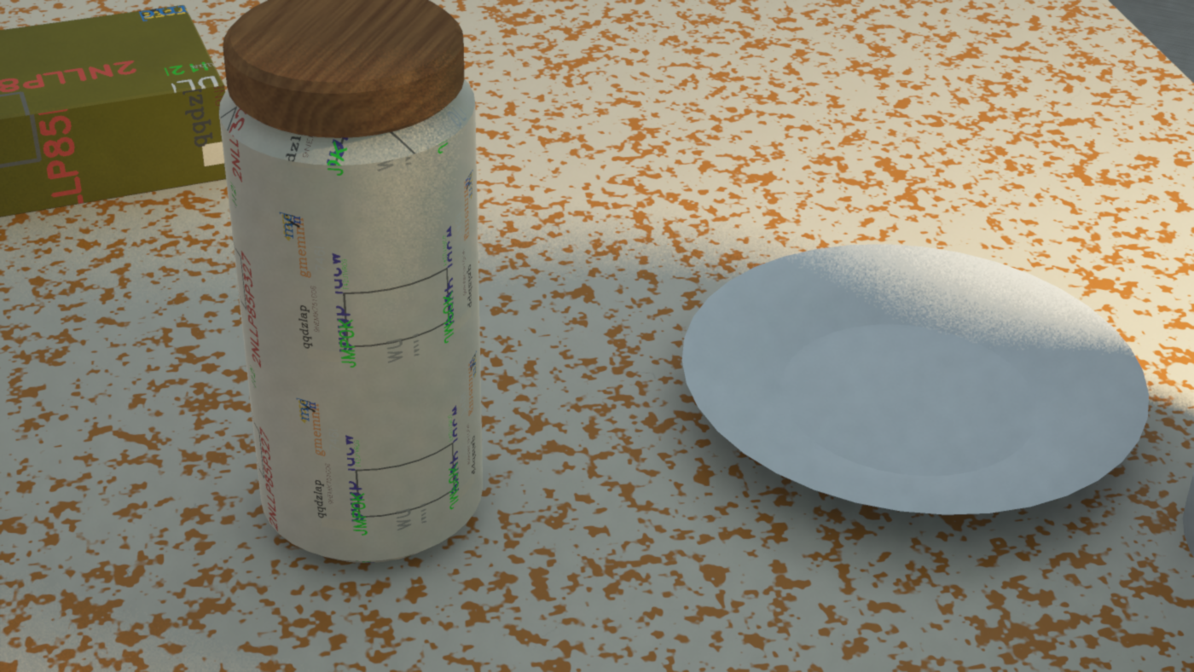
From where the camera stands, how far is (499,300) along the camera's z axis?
25.25 inches

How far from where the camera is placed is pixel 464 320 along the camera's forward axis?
1.629 feet

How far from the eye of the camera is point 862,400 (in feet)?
1.938

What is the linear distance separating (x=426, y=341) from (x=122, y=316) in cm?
18.4

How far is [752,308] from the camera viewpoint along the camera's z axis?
0.617m

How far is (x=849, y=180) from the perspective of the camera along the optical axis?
28.17 inches

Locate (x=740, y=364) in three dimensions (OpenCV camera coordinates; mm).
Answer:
(46, 9, 594)

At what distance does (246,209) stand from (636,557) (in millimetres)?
153

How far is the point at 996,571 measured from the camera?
0.531 meters

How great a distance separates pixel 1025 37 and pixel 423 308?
0.436 meters

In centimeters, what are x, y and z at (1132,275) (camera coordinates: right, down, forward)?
(19.2, -2.2, 66.3)

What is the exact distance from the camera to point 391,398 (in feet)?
1.608

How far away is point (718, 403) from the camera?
57.0cm

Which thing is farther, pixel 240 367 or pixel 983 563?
pixel 240 367

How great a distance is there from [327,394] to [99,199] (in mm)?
242

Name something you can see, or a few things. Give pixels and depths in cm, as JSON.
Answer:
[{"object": "jar", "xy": [356, 269], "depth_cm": 46.5}]

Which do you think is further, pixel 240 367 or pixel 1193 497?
pixel 240 367

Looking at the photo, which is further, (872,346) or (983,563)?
(872,346)
